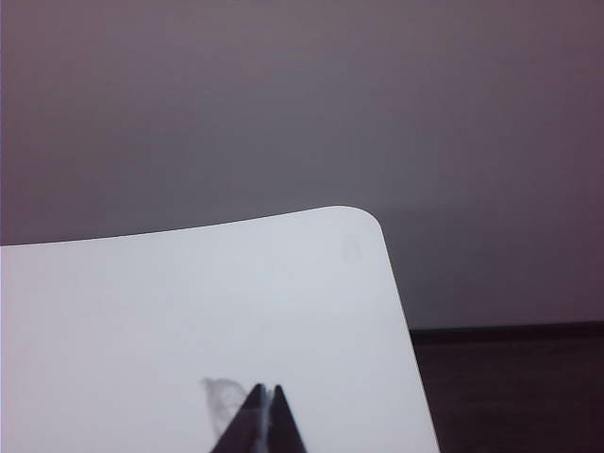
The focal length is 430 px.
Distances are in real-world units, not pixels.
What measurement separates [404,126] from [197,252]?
48.7 cm

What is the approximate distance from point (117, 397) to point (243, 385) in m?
0.095

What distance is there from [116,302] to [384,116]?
552 millimetres

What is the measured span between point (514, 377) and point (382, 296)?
954 millimetres

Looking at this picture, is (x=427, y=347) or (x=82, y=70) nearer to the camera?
(x=82, y=70)

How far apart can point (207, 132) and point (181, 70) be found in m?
0.115

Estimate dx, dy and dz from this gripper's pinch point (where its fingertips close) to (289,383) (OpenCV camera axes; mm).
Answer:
(-5, 81, 225)

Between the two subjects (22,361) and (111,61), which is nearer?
(22,361)

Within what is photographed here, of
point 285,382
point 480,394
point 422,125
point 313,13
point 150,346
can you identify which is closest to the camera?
point 285,382

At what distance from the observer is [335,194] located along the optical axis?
2.855 feet

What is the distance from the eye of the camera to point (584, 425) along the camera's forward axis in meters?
1.022

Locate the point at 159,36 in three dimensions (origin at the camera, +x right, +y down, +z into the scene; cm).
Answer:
(-23.4, -30.0, 68.5)

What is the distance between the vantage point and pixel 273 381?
324mm

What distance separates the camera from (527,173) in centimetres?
84.2

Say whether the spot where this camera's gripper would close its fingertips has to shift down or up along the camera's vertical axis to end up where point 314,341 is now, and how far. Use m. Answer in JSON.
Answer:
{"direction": "down", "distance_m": 0.057}

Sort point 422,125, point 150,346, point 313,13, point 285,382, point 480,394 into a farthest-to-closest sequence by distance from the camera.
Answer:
point 480,394, point 422,125, point 313,13, point 150,346, point 285,382

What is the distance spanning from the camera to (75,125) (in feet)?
2.542

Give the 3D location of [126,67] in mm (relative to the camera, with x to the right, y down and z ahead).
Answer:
(-298, -261, 714)

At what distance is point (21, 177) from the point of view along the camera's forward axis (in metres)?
0.842

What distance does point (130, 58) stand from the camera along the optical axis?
2.313 feet

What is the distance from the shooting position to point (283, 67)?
0.715m

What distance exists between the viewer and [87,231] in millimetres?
924

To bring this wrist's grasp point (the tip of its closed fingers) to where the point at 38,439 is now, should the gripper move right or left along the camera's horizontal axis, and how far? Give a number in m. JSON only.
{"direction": "left", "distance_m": 0.179}

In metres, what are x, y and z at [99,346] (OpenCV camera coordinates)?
(-0.175, 0.102, 0.363)

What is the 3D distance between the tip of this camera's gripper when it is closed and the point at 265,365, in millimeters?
250

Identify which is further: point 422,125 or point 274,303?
point 422,125
